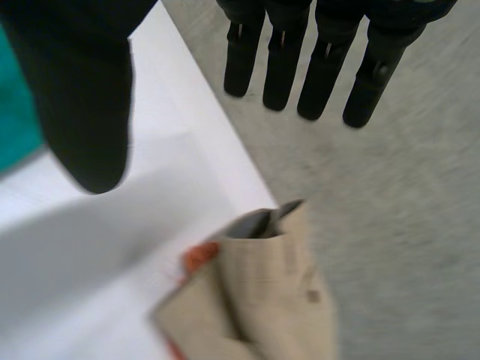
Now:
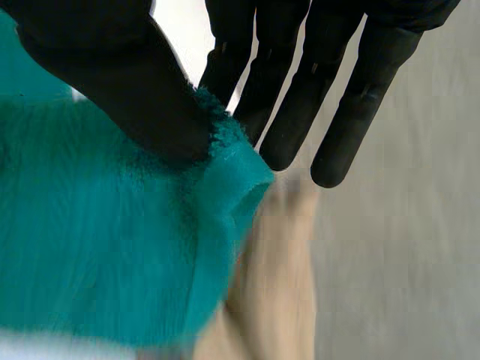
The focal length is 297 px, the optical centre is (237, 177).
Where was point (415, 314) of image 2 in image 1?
[444, 285]
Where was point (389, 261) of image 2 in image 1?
[406, 240]
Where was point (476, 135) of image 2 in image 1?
[452, 108]
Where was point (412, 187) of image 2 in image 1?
[408, 169]
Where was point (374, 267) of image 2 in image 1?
[394, 249]
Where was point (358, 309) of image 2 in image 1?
[390, 291]
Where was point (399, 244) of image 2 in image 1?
[410, 222]
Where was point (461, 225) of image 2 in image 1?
[463, 193]
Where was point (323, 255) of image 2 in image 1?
[344, 248]
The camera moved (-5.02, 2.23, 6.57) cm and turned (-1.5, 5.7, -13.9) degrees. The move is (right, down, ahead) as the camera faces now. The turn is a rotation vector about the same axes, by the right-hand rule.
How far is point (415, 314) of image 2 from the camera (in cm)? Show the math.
Same point in image 1: (444, 285)
Lens distortion: small
Without the rotation = (444, 285) rotated by (1.5, -5.7, 13.9) degrees = (373, 311)
Disparity in x = 373 - 415 = -42 px
Pixels from centre = 373 - 237 = 136 px
Depth = (focal length * move right - pixels from centre * move ahead) / disparity = (297 * (-5.02) - 136 * 6.57) / (-42) = (-1490.94 - 893.52) / (-42) = -2384.46 / (-42) = 56.8 cm
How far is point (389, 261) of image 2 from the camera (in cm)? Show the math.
Same point in image 1: (406, 240)
Lens distortion: small
Without the rotation = (406, 240) rotated by (1.5, -5.7, 13.9) degrees = (350, 262)
Disparity in x = 350 - 389 = -39 px
Pixels from centre = 350 - 237 = 113 px
Depth = (focal length * move right - pixels from centre * move ahead) / disparity = (297 * (-5.02) - 113 * 6.57) / (-39) = (-1490.94 - 742.41) / (-39) = -2233.35 / (-39) = 57.3 cm
